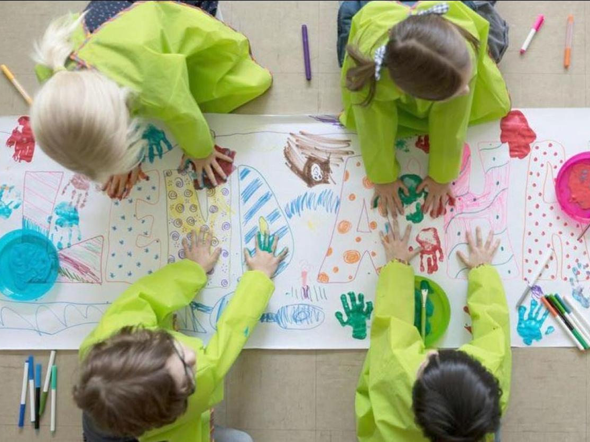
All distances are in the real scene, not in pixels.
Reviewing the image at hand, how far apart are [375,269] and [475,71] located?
41 centimetres

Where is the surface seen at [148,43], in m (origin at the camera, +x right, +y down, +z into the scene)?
(-0.23, -0.28, 0.85)

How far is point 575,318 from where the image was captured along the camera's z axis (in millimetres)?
1055

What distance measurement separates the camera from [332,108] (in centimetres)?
112

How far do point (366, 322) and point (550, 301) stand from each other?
352mm

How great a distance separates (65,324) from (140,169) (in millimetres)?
342

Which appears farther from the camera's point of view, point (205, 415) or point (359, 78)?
point (205, 415)

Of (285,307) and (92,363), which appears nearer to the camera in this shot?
(92,363)

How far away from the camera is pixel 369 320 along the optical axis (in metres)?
1.07

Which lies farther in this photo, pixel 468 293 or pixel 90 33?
pixel 468 293

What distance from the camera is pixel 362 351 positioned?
3.52 feet

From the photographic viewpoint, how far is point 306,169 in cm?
109

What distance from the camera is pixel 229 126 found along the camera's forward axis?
1.10 metres

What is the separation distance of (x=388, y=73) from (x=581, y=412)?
76 cm

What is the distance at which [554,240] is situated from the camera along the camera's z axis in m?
1.06

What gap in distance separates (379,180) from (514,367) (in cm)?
45

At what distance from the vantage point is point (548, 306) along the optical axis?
1.06m

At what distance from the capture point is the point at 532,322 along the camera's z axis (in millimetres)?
1058

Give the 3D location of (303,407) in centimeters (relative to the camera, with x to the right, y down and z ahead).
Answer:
(2, 37, 109)

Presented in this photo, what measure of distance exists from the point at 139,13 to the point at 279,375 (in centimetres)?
71

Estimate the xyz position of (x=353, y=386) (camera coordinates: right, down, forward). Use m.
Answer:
(0.12, 0.33, 1.08)
